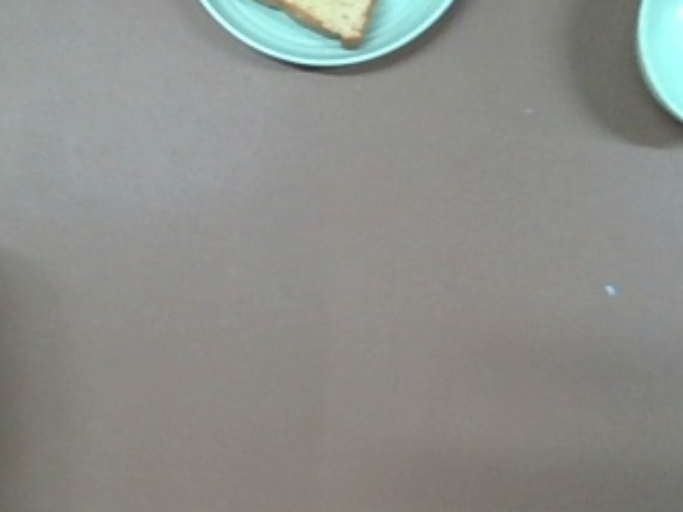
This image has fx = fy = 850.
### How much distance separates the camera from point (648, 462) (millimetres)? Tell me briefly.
The camera is 591 millimetres from point (648, 462).

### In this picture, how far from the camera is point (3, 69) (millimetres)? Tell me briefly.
The depth is 588 millimetres.

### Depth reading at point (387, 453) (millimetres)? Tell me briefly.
593 millimetres.

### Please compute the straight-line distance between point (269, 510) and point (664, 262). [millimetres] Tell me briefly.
That's roughly 323 millimetres.

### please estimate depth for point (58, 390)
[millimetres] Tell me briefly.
Roughly 594 millimetres from the viewpoint.

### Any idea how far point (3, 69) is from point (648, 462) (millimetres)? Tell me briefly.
Close to 523 millimetres.

